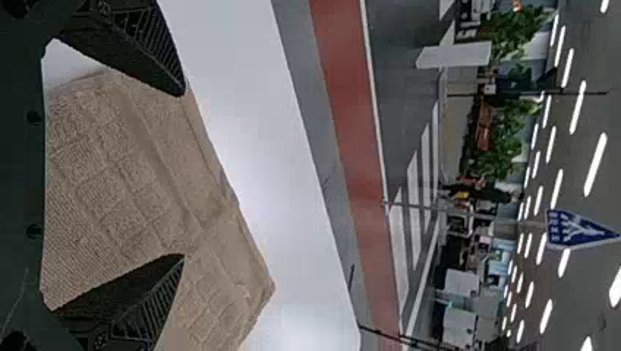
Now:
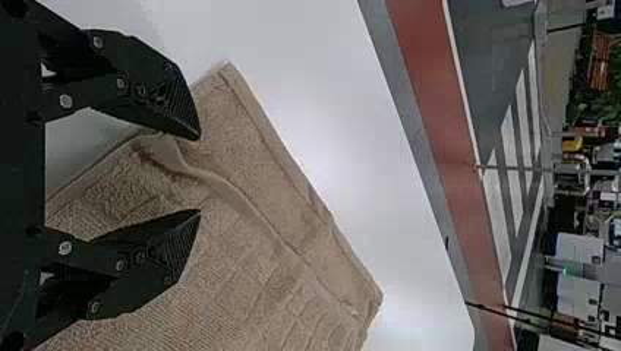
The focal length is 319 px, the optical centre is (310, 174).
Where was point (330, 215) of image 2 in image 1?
[237, 202]
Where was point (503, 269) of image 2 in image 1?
[400, 300]
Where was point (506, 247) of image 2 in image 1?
[404, 279]
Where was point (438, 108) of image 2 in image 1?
[355, 145]
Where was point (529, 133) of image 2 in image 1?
[429, 178]
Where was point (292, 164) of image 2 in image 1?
[208, 147]
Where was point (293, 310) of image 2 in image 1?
[191, 278]
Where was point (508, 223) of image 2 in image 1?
[408, 256]
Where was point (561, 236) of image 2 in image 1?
[449, 272]
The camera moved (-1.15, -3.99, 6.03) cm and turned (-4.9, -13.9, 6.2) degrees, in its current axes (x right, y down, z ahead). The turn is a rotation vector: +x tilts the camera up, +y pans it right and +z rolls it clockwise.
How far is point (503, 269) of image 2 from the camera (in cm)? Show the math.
In image 1: (400, 300)
Lens distortion: small
Corrected for the turn = (400, 300) rotated by (4.9, 13.9, -6.2) degrees = (501, 266)
Shift in y = 266 − 269 = -3 px, too small to triangulate
Depth by eye ≈ 448.5 cm
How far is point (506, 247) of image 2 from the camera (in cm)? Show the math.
In image 1: (404, 279)
Lens distortion: small
Corrected for the turn = (404, 279) rotated by (4.9, 13.9, -6.2) degrees = (504, 243)
Shift in y = 243 − 247 = -4 px, too small to triangulate
Depth by eye ≈ 456.0 cm
